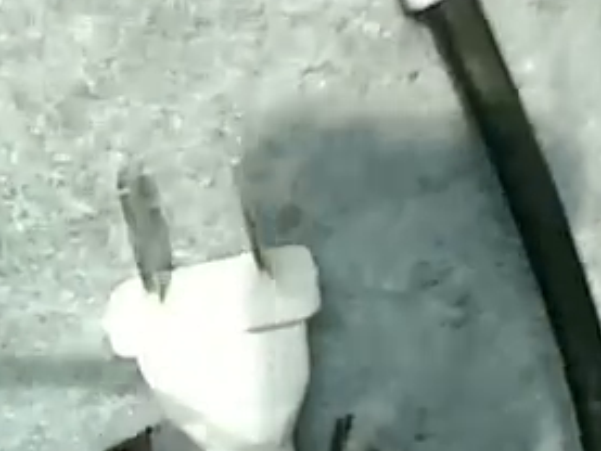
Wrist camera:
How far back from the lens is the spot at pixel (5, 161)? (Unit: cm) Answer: I'd say 10.7 cm.
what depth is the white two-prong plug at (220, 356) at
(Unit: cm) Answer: The depth is 11.0 cm.
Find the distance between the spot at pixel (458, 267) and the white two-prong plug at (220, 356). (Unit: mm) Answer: The distance is about 29 mm.
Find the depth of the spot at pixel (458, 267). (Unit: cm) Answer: I'd estimate 11.4 cm.
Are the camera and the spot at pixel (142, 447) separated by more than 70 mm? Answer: yep
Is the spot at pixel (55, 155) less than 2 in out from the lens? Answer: nope
